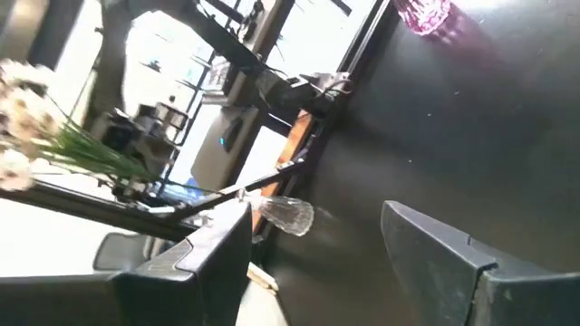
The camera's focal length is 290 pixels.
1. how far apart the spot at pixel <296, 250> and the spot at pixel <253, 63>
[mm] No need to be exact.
371 mm
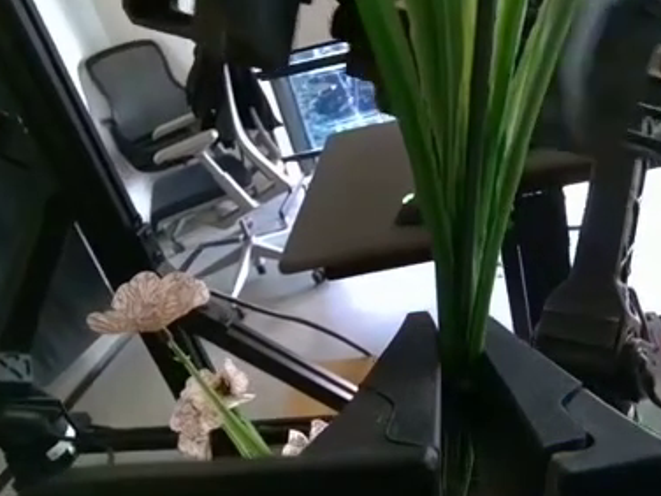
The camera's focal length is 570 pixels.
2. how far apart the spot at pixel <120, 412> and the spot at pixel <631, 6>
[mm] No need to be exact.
2496 mm
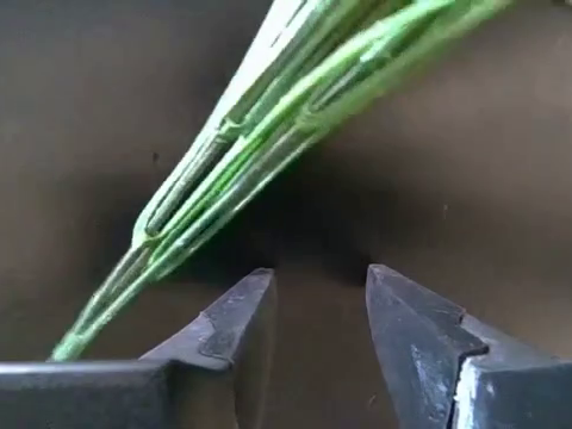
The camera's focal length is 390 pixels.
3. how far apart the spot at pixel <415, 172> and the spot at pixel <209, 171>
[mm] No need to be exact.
55 mm
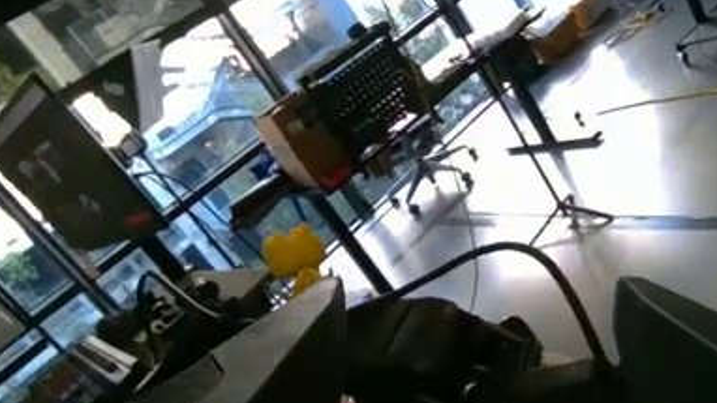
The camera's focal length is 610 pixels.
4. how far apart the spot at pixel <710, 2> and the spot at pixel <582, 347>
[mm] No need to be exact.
2864 mm
